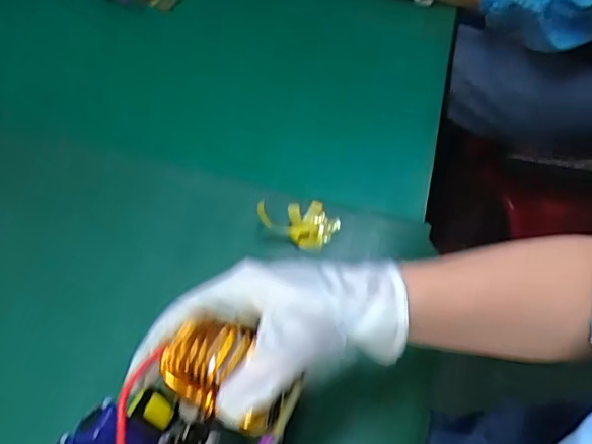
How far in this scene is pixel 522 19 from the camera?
753mm

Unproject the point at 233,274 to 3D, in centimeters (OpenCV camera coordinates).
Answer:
(-3.6, 3.0, 33.4)

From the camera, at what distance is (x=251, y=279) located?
33.2cm

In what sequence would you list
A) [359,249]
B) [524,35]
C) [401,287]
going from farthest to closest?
[524,35], [359,249], [401,287]

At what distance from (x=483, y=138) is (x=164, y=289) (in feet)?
1.955

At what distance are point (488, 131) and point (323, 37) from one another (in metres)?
0.299

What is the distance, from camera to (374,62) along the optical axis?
93.8 cm

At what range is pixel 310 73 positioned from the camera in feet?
3.273

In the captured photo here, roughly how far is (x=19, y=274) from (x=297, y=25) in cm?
59.6

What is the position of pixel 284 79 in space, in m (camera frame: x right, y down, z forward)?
(-0.021, -0.252, 1.024)

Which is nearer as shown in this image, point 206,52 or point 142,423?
point 142,423

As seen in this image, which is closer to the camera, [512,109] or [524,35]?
[524,35]

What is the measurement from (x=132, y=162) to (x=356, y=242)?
0.222 meters

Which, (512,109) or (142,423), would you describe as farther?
(512,109)

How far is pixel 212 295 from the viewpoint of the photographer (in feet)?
1.075

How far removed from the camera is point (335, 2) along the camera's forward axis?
0.861 m

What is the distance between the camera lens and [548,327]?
0.394 meters

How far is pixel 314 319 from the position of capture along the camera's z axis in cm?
32.5

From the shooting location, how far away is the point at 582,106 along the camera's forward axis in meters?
0.843

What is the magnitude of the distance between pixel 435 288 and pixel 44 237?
0.357 m

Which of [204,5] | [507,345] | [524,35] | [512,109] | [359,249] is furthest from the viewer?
[204,5]

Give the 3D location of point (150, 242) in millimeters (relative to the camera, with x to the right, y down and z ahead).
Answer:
(-134, 19, 531)

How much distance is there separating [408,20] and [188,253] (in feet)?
1.688
